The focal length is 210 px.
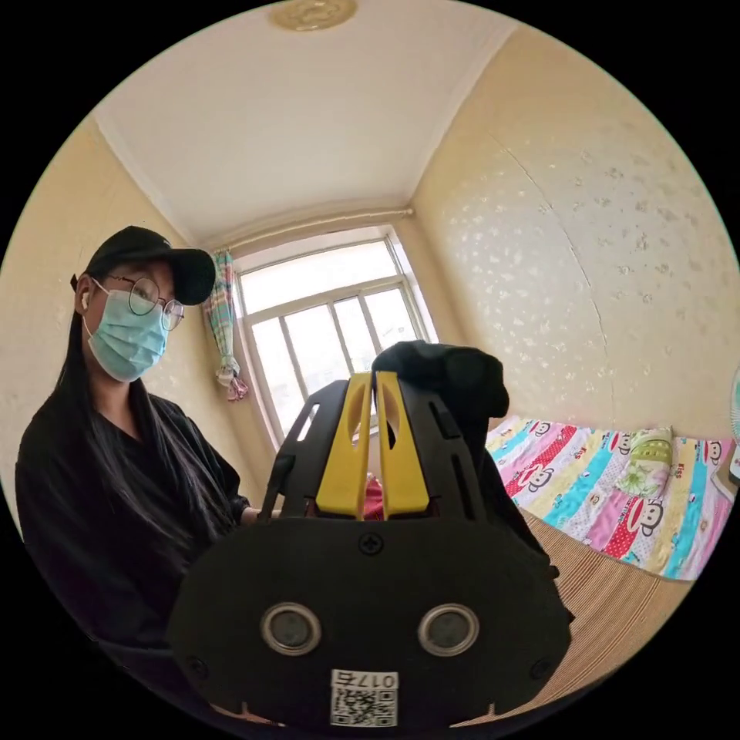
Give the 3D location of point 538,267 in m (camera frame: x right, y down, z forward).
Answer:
(0.998, -0.641, 0.943)

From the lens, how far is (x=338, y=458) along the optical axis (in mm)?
72

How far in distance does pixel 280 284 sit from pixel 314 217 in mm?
729

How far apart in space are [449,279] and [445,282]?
6.5 centimetres

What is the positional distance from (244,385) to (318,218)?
164.5cm

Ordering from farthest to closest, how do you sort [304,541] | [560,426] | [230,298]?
[230,298], [560,426], [304,541]

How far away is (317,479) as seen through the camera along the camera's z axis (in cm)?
6.5

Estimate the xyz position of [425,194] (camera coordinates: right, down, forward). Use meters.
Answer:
(0.510, -1.671, 1.526)

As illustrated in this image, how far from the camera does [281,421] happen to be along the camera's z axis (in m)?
1.790

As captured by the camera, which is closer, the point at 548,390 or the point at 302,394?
the point at 548,390

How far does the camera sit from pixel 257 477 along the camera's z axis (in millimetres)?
1595

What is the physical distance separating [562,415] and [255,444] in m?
2.314

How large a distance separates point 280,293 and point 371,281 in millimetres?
884

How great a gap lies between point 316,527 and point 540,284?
59.41 inches

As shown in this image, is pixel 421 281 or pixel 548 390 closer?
pixel 548 390

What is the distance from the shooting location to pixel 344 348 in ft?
6.252

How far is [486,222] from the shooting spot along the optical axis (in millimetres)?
1137

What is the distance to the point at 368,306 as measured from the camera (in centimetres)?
197.4

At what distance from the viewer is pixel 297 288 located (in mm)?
1898

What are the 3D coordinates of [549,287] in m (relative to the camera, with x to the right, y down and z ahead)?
(1.044, -0.512, 0.922)

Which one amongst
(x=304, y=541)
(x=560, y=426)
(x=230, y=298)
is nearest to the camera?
(x=304, y=541)

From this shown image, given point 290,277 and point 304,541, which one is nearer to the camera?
point 304,541

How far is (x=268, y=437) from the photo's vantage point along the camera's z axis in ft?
5.341
